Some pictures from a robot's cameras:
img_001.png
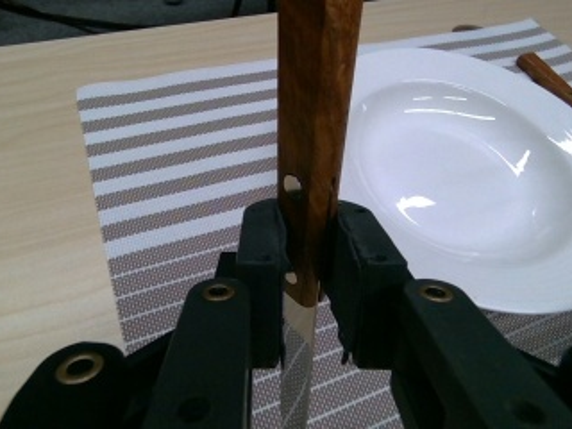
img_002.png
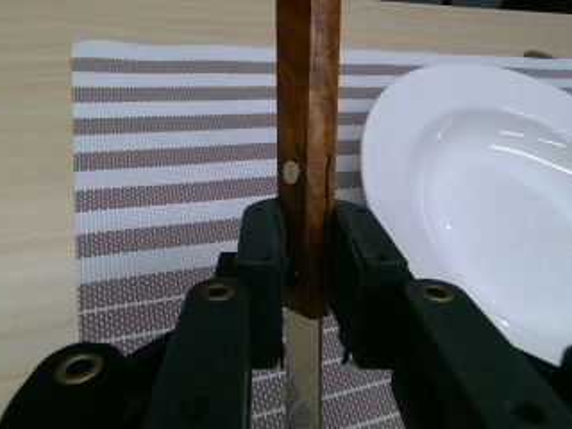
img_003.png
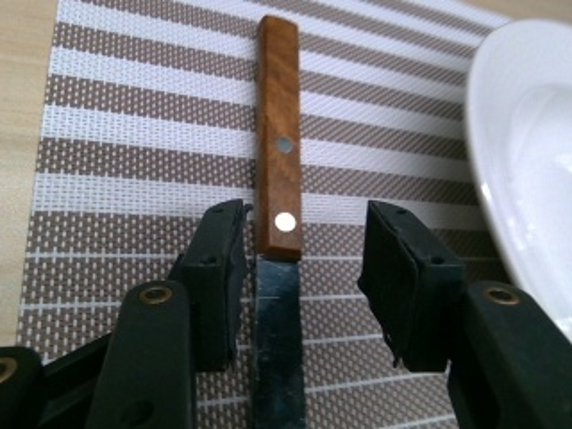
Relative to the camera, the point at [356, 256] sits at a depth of 5.2in.
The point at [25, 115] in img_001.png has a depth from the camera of 10.5in.
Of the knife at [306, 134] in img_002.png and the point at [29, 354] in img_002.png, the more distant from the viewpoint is the point at [29, 354] in img_002.png.
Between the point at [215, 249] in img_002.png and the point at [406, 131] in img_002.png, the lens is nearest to the point at [215, 249] in img_002.png.
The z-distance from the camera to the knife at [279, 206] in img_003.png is 4.3in.
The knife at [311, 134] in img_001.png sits 3.1in from the camera.
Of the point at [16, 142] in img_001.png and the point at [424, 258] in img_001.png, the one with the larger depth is the point at [16, 142] in img_001.png.
